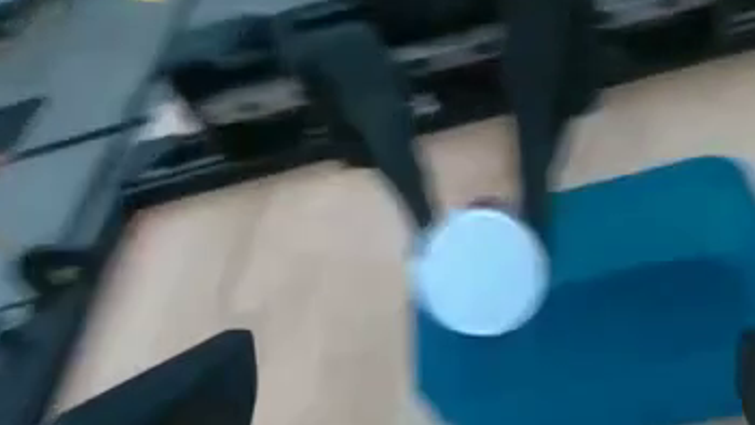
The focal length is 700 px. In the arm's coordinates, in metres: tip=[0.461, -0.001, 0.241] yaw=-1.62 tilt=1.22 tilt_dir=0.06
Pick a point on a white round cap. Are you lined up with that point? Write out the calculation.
White round cap: pixel (482, 275)
Where the gripper would land if lowered vertically: below the picture
Offset right in the picture: about -0.005 m
Offset up in the picture: about 0.033 m
Picture right, in the arm's axes = (cos(yaw), sin(yaw)) = (cos(-1.62), sin(-1.62)) = (-0.049, -0.999)
Picture up, in the arm's axes = (-sin(yaw), cos(yaw)) = (0.999, -0.049)
Move = offset right * picture right + offset up * picture up = -0.005 * (-0.049, -0.999) + 0.033 * (0.999, -0.049) = (0.033, 0.003) m
Target = tip + move = (0.461, -0.001) + (0.033, 0.003) = (0.494, 0.002) m
Length of the move = sqrt(0.033^2 + 0.003^2) = 0.033 m
Lined up (within 0.02 m)? 0.033 >= 0.02, so no
